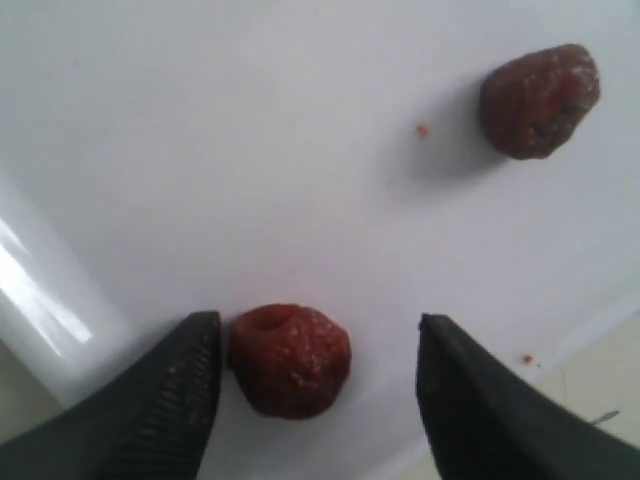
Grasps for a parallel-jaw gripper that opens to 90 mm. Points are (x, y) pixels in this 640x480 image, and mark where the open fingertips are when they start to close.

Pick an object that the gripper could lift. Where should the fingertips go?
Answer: [[279, 264], [295, 427]]

